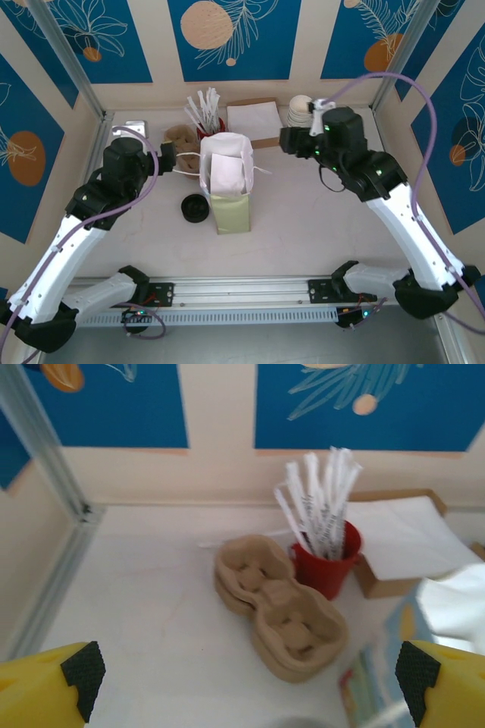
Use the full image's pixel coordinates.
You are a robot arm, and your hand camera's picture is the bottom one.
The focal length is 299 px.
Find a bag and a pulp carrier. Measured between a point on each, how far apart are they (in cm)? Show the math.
Bag: pixel (386, 668), depth ≈ 25.8 cm
Pulp carrier: pixel (277, 615), depth ≈ 40.3 cm
Gap in the image plane ≈ 8.1 cm
Depth gap = 40.3 - 25.8 = 14.5 cm
Straight-line distance = √(gap in the image plane² + depth gap²) = √(8.1² + 14.5²) = 16.6 cm
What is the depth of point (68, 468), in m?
0.610
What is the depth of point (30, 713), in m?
0.066
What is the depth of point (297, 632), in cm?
41.0
